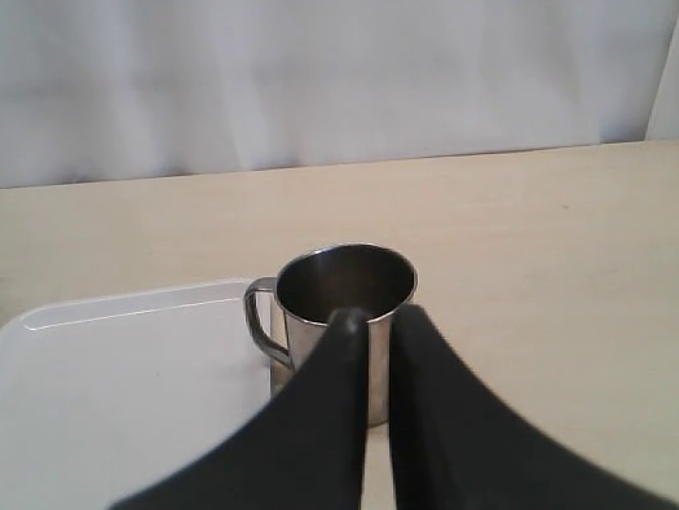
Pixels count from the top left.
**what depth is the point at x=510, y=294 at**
48.3 cm

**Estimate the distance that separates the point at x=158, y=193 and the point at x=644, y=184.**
49.9 cm

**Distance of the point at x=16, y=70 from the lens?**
64.7 cm

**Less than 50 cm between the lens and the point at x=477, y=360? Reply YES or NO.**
YES

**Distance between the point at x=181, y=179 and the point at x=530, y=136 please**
39.4 cm

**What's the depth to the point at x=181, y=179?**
71.7 cm

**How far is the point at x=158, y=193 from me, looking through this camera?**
68.9 cm

